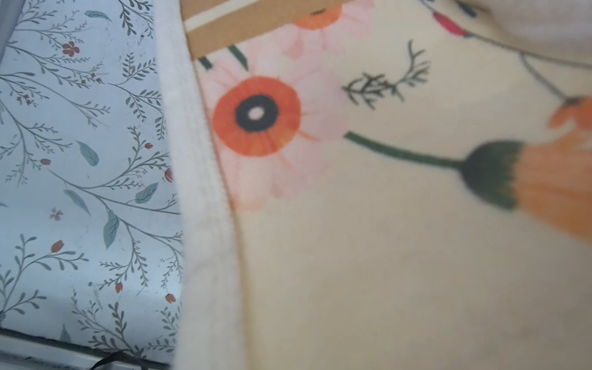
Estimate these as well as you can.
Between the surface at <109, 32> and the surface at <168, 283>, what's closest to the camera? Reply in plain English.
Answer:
The surface at <168, 283> is closer to the camera.
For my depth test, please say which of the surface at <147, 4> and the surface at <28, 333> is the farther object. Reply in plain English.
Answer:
The surface at <147, 4> is further.
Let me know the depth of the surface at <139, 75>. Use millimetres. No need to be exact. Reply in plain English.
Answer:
It's 287mm away.
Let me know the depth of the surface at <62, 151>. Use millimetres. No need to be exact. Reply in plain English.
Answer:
Depth: 272mm.
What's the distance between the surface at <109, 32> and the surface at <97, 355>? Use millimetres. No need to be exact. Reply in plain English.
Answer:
Best guess: 272mm.
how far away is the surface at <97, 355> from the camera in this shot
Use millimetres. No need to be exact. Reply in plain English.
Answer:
Roughly 240mm from the viewpoint.
